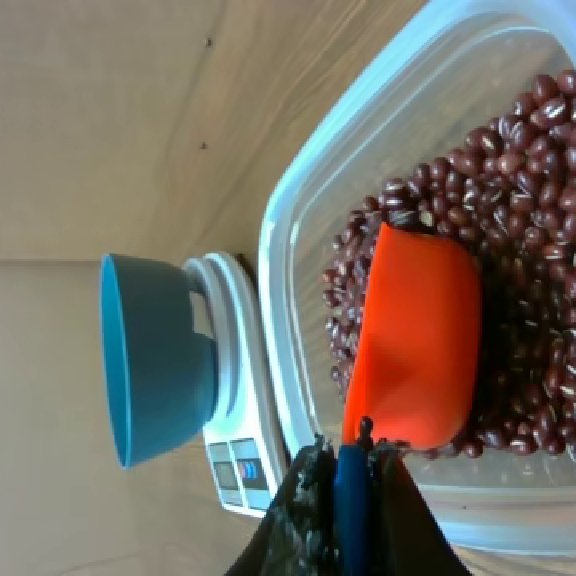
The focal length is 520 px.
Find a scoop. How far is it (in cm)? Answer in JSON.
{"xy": [428, 421], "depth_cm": 13.5}
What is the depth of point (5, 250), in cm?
95.0
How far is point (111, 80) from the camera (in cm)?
53.7
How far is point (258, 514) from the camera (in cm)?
39.9
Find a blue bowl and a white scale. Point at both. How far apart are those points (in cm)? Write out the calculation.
Blue bowl: at (157, 357), depth ≈ 34.4 cm
White scale: at (247, 453), depth ≈ 39.5 cm
Offset in the image plane ≈ 9.3 cm
Depth offset = 39.5 − 34.4 = 5.1 cm
Distance = √(offset in the image plane² + depth offset²) = √(9.3² + 5.1²) = 10.6 cm
